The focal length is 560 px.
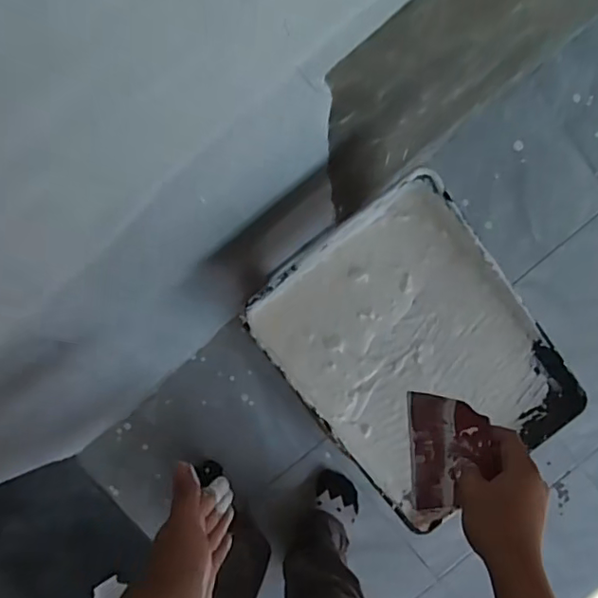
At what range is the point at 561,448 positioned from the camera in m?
1.11

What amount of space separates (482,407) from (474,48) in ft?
1.45

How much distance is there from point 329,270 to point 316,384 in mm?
138

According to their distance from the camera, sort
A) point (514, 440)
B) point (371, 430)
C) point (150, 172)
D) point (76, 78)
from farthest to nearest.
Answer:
point (371, 430)
point (514, 440)
point (150, 172)
point (76, 78)

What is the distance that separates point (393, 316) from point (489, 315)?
0.12m

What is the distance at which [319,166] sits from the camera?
0.68m

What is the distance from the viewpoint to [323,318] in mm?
696

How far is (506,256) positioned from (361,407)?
2.022ft

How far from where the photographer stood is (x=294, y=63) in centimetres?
42.9

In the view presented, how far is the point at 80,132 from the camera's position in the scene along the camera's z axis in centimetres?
32.0

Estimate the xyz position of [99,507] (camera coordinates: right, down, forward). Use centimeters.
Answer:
(-40.8, 44.0, 118.1)

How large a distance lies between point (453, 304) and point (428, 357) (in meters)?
0.07

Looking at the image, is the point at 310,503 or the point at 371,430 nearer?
the point at 371,430

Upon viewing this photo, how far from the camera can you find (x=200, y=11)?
0.31 meters

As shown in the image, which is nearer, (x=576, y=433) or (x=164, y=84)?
(x=164, y=84)

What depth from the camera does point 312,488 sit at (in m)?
1.11

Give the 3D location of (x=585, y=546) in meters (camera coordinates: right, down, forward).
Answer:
(0.625, 0.536, 1.080)

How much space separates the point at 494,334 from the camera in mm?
682

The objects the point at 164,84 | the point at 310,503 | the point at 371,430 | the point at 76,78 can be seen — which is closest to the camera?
the point at 76,78

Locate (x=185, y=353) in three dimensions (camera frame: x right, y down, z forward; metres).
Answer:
(-0.210, 0.116, 1.129)

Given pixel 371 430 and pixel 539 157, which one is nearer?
pixel 371 430

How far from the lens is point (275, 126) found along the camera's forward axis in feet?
1.64

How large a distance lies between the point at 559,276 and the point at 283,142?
2.621 feet
